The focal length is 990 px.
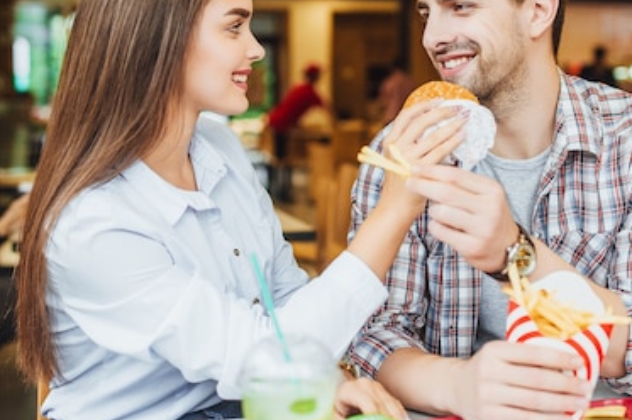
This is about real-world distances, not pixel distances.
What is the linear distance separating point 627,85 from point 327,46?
9.56 m

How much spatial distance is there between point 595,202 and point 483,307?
0.94ft

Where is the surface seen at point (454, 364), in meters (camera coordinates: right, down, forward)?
(0.20, 0.22, 1.42)

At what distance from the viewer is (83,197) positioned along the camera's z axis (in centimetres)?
152

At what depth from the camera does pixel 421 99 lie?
5.30 ft

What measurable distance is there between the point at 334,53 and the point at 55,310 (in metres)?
16.2

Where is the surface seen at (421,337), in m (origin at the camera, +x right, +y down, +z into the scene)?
(0.20, 0.24, 1.85)

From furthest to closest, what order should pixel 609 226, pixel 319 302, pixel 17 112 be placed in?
pixel 17 112 > pixel 609 226 > pixel 319 302

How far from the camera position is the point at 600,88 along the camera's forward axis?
75.4 inches

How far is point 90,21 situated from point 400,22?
1455 centimetres

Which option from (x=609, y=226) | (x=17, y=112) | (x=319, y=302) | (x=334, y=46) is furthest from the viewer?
(x=334, y=46)

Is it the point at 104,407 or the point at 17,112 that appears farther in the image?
the point at 17,112

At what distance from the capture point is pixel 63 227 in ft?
4.91

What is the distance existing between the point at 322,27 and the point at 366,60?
38.6 inches

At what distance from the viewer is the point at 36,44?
706 inches

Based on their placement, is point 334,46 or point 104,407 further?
point 334,46

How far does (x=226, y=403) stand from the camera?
1.66 meters

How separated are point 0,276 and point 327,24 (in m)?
14.1

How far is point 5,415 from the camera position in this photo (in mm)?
4228

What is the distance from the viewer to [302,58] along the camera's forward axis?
17.8m

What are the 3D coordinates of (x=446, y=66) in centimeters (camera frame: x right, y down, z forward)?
(25, -27, 187)

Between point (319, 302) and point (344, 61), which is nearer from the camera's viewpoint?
point (319, 302)

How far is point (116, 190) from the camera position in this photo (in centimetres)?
156
